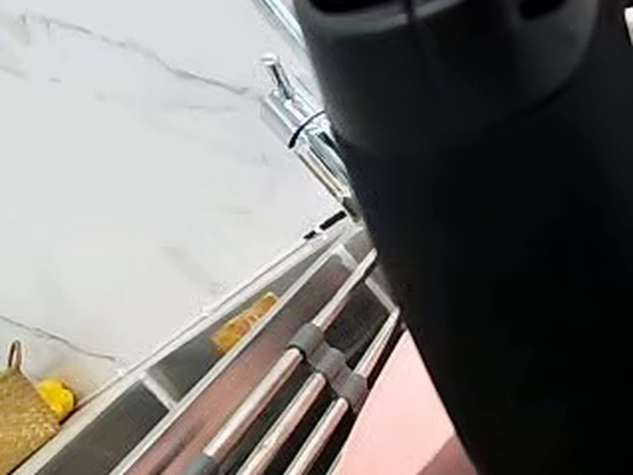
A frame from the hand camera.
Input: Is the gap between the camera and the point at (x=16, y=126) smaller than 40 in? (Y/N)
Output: Y.
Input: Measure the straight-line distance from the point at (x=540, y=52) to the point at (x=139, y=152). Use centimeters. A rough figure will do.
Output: 56 cm.
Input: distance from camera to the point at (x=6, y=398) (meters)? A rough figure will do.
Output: 0.57 m.
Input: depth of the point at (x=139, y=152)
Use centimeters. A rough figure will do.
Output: 58 cm.
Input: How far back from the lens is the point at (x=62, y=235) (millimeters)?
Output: 651 mm.
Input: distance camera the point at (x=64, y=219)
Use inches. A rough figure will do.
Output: 25 in.
